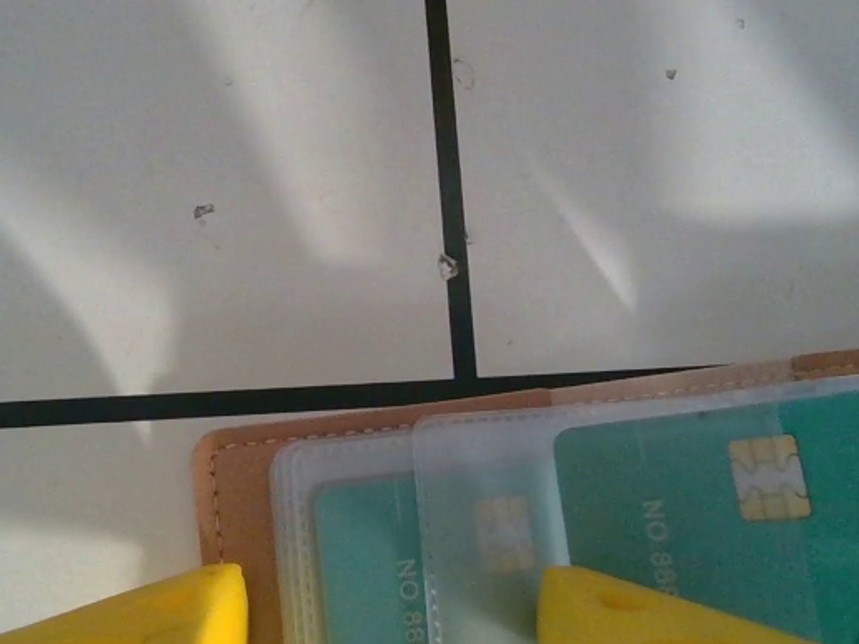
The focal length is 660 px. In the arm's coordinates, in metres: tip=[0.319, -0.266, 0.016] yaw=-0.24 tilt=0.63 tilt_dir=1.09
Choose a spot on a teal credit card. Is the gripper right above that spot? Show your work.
Teal credit card: pixel (818, 543)
Spot straight below the gripper: (389, 599)
Gap right in the picture ≈ 0.061 m
Gap up in the picture ≈ 0.008 m
Picture right, in the arm's axes = (cos(yaw), sin(yaw)) = (cos(-0.24), sin(-0.24)) = (0.971, -0.238)
Picture up, in the arm's axes = (-sin(yaw), cos(yaw)) = (0.238, 0.971)
Move = gap right · picture right + gap up · picture up = 0.061 · (0.971, -0.238) + 0.008 · (0.238, 0.971) = (0.061, -0.007) m
Goal = tip + move = (0.319, -0.266) + (0.061, -0.007) = (0.380, -0.273) m
Length of the move = √(0.061² + (-0.007)²) = 0.061 m
Lined up (within 0.02 m)? 0.061 ≥ 0.02, so no
